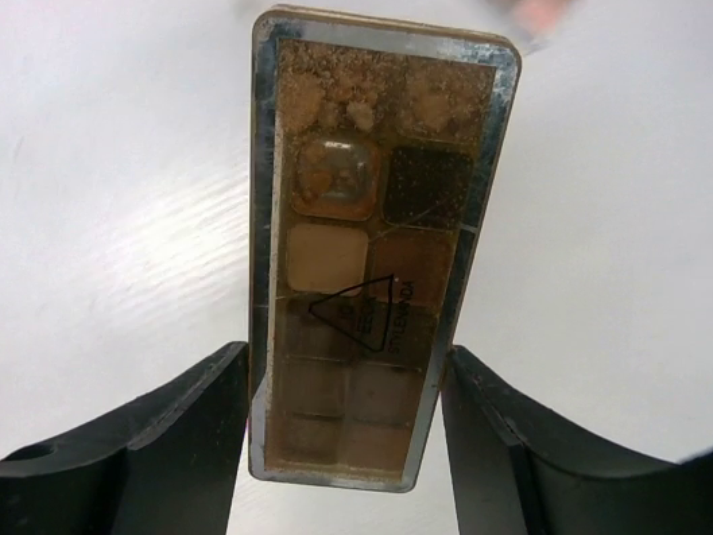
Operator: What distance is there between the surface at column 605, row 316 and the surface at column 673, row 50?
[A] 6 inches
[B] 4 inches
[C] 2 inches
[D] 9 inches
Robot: A
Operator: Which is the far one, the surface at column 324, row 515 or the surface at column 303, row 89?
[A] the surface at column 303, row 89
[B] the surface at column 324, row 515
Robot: B
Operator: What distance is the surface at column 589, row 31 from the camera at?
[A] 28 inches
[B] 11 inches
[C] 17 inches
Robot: B
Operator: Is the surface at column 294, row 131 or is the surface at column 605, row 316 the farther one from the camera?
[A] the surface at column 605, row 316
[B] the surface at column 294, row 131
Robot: A
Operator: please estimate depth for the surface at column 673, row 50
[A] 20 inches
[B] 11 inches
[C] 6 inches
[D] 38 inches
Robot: B
